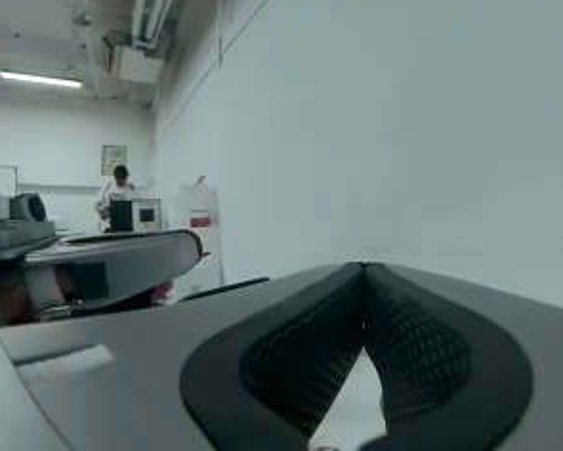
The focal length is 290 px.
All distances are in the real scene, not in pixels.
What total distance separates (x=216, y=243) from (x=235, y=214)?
0.394 metres

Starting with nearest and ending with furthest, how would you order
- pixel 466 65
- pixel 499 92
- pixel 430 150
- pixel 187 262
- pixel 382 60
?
pixel 187 262 → pixel 499 92 → pixel 466 65 → pixel 430 150 → pixel 382 60

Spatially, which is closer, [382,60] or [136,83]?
[382,60]

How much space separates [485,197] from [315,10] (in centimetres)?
82.4

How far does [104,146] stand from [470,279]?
664.3 cm

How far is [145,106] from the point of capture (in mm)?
5739

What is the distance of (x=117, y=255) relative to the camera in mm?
164

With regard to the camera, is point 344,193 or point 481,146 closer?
point 481,146

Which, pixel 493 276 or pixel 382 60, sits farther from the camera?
pixel 382 60

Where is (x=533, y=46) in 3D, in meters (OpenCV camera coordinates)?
(0.404, -0.266, 0.285)

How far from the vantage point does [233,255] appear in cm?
168.7

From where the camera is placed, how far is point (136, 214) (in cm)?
323.0

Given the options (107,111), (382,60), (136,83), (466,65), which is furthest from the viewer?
(107,111)

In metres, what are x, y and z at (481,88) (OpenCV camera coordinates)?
(0.356, -0.228, 0.390)

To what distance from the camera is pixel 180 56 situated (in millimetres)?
3125

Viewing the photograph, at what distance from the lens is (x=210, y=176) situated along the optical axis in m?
1.997

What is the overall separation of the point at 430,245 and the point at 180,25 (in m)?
4.037

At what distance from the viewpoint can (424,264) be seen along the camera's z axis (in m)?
0.586

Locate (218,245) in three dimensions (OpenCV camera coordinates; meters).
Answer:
(-0.393, 0.131, 1.918)

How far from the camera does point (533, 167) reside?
346mm

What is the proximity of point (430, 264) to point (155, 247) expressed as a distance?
21.73 inches

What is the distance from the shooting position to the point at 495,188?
0.414m

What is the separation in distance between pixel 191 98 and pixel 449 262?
2.589 meters
